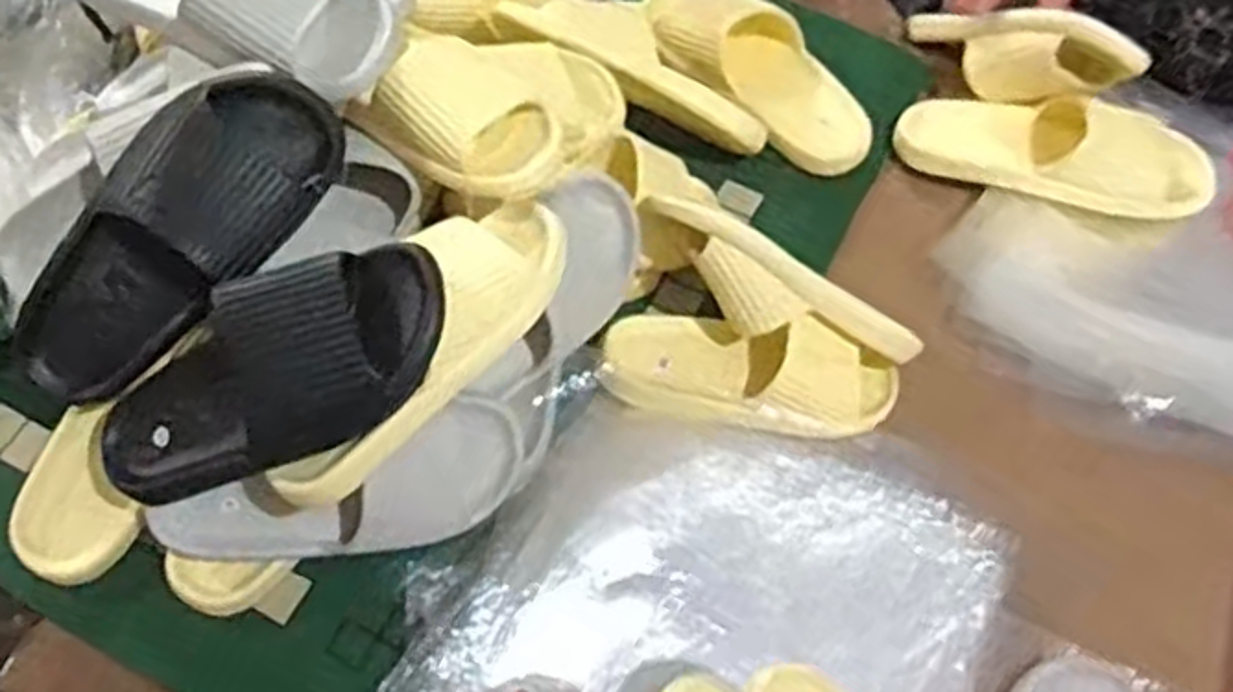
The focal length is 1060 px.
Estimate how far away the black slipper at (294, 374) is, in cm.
71.1
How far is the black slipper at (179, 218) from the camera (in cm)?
72.5
